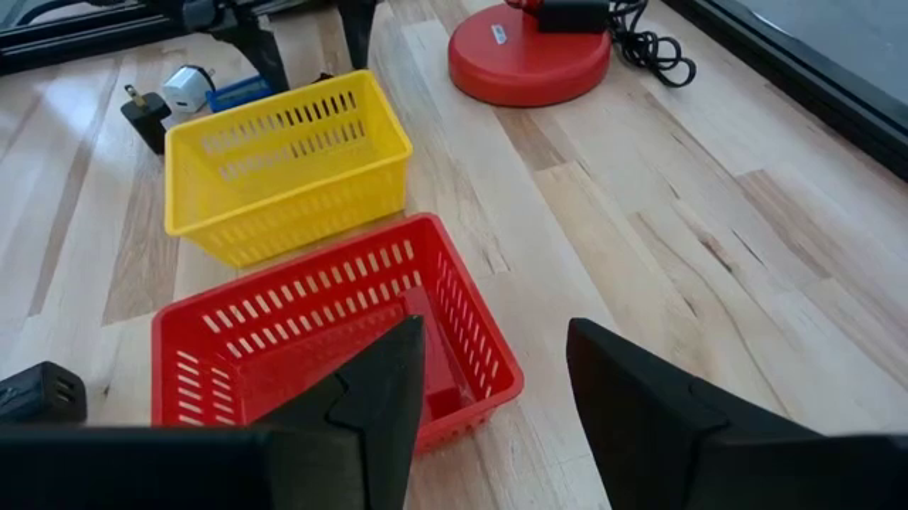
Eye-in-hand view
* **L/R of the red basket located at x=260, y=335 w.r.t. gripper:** Left
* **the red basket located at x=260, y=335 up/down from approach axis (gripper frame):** Down: 7.6 centimeters
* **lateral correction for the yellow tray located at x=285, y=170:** Left: 14.5 centimeters
